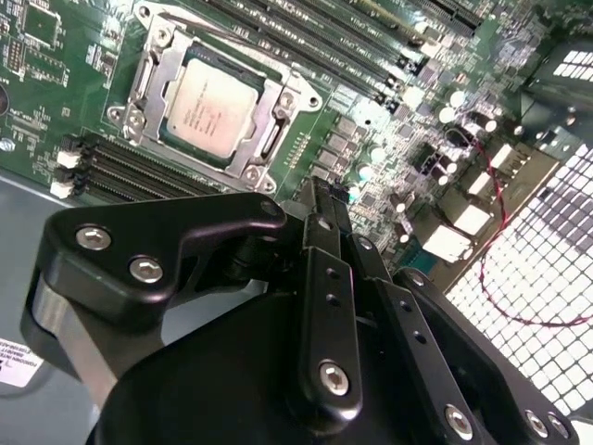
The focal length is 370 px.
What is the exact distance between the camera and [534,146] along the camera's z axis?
19.4cm

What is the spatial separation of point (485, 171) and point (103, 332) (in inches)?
7.86

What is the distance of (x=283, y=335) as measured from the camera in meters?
0.078

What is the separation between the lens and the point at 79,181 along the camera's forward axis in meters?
0.206

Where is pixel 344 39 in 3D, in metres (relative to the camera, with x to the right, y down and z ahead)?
(0.024, -0.090, 0.182)

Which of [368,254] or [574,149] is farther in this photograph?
[574,149]

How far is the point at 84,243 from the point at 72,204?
0.603 ft

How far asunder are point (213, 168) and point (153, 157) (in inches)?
1.47

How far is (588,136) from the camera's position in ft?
0.556

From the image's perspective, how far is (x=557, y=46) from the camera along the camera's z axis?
0.599ft

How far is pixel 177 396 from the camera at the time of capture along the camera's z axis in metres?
0.057

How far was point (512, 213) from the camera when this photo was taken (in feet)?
0.621

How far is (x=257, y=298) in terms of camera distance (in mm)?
86

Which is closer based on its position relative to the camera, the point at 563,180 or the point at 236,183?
the point at 563,180

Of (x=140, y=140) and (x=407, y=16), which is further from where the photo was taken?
(x=140, y=140)

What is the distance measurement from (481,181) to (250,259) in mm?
154

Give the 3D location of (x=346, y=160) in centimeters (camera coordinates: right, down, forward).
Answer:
(2.9, -3.5, 21.2)
